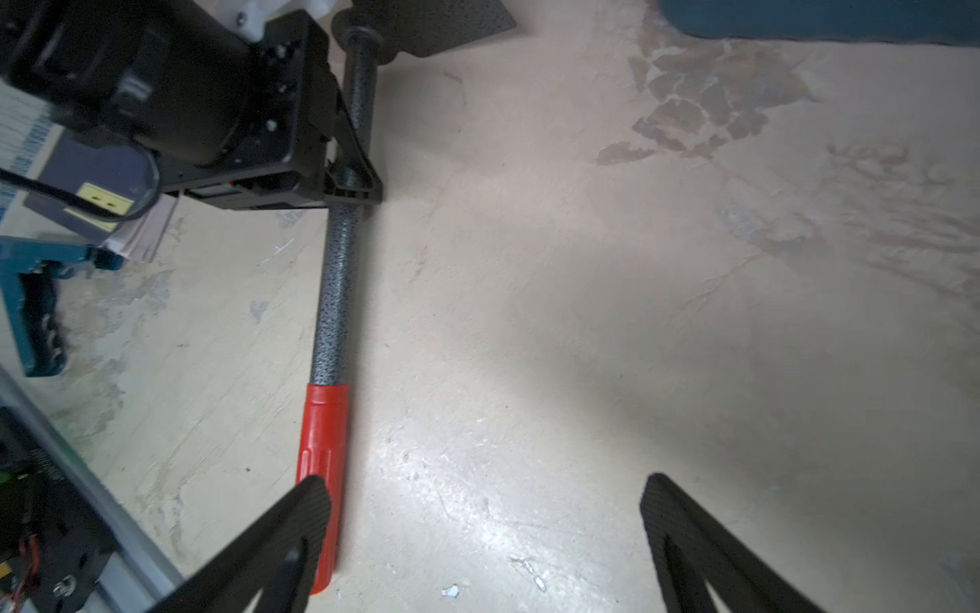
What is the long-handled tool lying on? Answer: A worn, pale surface
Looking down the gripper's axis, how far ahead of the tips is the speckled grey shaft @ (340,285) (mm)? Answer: Roughly 143 mm.
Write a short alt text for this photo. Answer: A wrist camera view of a worn, pale surface with a long-handled tool lying near black robot parts.
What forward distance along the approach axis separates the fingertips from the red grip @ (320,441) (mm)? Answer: Roughly 92 mm.
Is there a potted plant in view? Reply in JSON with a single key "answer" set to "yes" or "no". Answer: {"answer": "no"}
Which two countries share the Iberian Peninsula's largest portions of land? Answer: Spain and Portugal take up most of the Iberian Peninsula.
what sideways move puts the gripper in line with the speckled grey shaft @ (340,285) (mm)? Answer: 96 mm to the left.
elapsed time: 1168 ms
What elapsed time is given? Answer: 1168 ms
